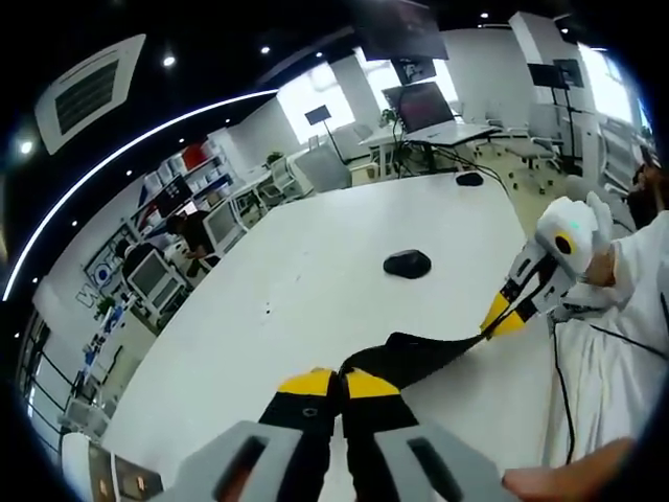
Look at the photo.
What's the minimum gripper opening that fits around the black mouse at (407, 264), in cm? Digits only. 5.7
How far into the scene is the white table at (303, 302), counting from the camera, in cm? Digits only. 50.4
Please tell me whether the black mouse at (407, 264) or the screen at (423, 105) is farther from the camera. screen
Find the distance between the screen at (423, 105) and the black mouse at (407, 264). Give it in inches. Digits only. 32.2
